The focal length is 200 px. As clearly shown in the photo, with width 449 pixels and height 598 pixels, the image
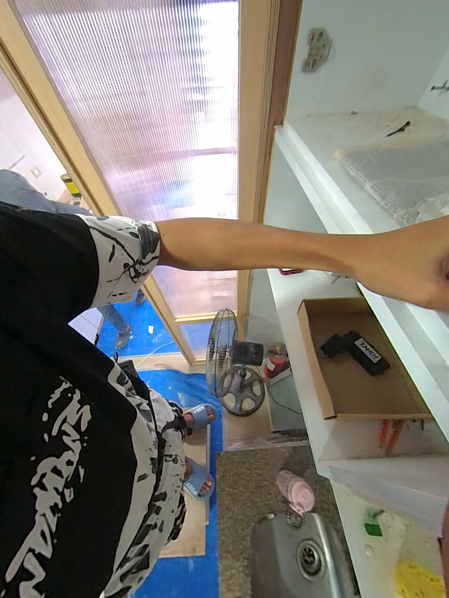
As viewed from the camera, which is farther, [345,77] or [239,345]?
[239,345]

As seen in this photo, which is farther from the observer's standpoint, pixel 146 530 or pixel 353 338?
pixel 353 338

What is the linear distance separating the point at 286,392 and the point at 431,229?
5.849 ft

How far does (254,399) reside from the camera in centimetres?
181.4

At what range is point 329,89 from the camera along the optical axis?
436mm

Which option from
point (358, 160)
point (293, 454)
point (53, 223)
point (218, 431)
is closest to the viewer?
point (53, 223)

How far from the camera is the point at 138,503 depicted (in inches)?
11.42

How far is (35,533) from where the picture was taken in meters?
0.166

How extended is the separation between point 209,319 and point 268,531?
109.0 centimetres

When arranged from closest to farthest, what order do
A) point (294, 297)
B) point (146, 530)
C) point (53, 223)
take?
point (53, 223) < point (146, 530) < point (294, 297)

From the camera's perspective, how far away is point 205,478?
105.7 centimetres

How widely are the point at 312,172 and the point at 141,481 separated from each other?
1.824 feet

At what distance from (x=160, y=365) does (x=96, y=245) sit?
6.794 feet

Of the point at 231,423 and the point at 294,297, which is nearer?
the point at 294,297

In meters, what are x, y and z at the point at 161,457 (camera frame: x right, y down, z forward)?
(-0.117, 0.296, 0.377)

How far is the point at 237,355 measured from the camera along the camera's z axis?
0.978m

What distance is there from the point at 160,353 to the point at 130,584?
76.28 inches

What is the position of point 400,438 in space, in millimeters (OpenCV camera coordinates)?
(366, 289, 419)

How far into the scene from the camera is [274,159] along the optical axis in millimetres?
552

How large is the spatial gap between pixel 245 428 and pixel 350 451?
1.536 meters

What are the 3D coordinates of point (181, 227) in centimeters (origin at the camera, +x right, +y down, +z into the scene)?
(-5.7, -9.5, 26.9)

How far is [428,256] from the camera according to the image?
5.52 inches

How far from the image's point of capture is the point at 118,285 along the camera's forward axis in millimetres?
274
